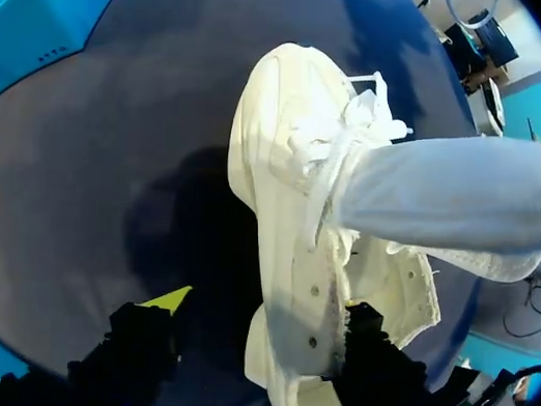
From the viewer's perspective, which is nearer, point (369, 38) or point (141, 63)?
point (141, 63)

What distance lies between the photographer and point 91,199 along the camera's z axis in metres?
0.14

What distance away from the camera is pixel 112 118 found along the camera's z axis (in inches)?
5.70

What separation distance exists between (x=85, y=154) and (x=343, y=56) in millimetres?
283

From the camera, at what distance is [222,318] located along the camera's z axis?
0.512 ft

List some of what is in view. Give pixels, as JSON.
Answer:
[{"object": "shoe", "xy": [318, 264]}, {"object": "insole", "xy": [447, 201]}, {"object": "blue box", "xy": [31, 25]}]

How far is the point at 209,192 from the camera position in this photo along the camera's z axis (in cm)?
16.1

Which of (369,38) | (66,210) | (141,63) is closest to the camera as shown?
(66,210)

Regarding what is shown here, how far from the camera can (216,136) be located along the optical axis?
0.538 ft

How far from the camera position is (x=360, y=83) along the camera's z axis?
200 mm

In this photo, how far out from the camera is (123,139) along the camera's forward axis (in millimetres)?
147

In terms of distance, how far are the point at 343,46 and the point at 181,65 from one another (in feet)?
0.61

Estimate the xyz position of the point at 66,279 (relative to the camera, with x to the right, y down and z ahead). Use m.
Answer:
(-0.182, 0.070, 0.124)

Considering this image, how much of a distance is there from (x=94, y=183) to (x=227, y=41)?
182 millimetres

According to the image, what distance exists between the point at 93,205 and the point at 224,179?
11.4 centimetres

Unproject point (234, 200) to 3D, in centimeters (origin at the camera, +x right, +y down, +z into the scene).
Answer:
(-2.7, -0.2, 16.5)

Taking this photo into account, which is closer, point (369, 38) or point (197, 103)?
point (197, 103)

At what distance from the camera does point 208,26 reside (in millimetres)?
169
